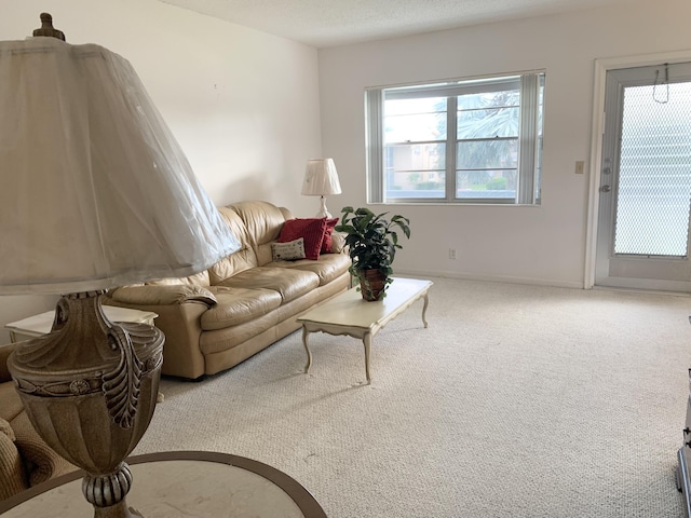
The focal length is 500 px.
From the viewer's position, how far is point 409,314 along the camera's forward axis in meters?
4.21

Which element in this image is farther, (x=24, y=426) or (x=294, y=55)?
(x=294, y=55)

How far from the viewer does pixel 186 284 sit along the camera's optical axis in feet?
11.2

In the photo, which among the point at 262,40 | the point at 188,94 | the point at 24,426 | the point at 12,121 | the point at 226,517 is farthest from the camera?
the point at 262,40

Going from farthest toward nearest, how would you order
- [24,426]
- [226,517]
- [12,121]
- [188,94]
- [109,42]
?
[188,94]
[109,42]
[24,426]
[226,517]
[12,121]

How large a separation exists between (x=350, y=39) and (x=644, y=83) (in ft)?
9.38

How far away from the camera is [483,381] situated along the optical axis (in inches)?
117

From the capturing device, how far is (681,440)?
225 centimetres

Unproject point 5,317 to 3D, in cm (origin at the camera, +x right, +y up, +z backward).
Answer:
(-205, -35, -301)

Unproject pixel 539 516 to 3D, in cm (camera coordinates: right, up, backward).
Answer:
(72, -95, -185)

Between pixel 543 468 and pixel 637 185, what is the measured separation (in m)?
3.36

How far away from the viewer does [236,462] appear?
1.20 m

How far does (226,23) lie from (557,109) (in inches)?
124

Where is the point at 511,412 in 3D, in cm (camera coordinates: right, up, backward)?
(86, -80, -259)

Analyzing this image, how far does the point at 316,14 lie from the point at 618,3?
2.60 meters

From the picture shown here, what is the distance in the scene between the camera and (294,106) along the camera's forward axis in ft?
18.0

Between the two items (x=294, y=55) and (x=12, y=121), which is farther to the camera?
(x=294, y=55)

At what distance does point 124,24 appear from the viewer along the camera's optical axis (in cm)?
355

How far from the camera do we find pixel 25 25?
3.00 m

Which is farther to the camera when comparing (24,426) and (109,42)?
(109,42)

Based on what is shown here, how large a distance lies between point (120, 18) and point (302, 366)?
2.74m

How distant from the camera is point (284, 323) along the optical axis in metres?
3.59

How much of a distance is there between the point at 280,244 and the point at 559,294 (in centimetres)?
265
